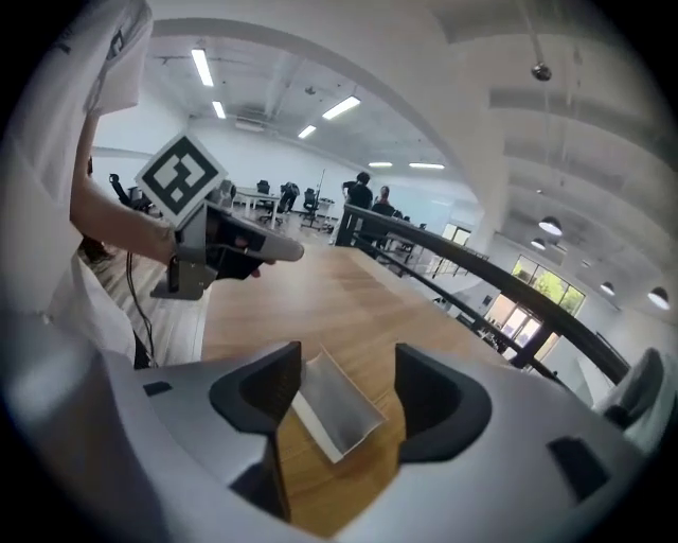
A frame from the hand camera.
Has the spot at 344,126 got more than 1.9 meters of space between it and the camera? (Y/N)
=> Y
Has the case at 334,408 got more than 0.1 meters of space between it and the camera? (Y/N)
=> Y
Report the point-to-point distance between the spot at 265,158 and the case at 334,408. In meters, please. Tell me briefly.
=> ~7.27 meters
How do the spot at 314,257 and the spot at 486,229 compare, which is closer to the camera? Tell me briefly.
=> The spot at 314,257, I think.
